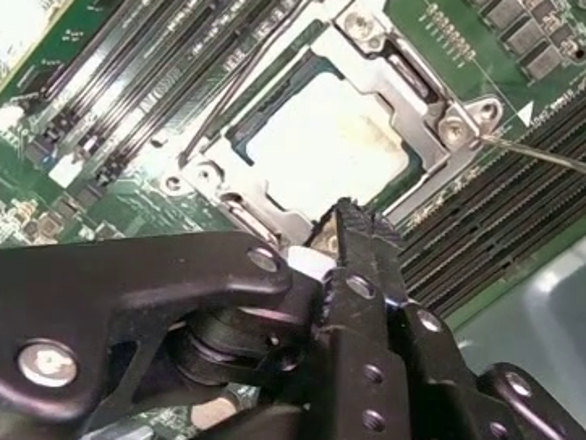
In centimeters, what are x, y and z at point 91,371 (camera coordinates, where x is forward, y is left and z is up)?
(7.1, 2.2, -1.7)

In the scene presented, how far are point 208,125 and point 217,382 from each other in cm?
12.3

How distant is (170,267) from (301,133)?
0.121m

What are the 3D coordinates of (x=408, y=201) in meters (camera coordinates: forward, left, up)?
(0.227, -0.041, 0.006)

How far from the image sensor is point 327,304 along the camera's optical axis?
0.360ft

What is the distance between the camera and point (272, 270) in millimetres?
111

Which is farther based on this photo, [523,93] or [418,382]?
[523,93]

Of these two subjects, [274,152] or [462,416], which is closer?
[462,416]

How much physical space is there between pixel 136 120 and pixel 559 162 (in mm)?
142

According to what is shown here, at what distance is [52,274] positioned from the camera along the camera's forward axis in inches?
3.26

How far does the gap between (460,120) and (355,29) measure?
0.045 m

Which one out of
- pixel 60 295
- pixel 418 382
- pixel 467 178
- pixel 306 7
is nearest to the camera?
pixel 60 295

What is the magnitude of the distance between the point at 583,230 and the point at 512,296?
3.5 cm

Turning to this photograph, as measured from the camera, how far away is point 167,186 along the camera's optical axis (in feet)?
0.744

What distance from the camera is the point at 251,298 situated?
10.5cm

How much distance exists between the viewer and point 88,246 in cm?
9.2

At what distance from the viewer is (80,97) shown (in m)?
0.211

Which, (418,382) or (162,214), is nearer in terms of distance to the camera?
(418,382)

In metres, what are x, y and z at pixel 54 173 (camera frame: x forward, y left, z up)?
(0.207, 0.076, 0.014)

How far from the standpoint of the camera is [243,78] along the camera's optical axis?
0.209 meters

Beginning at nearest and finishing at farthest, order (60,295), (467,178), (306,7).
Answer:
(60,295)
(306,7)
(467,178)

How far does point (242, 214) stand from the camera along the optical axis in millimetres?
225

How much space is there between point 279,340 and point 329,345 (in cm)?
1.8
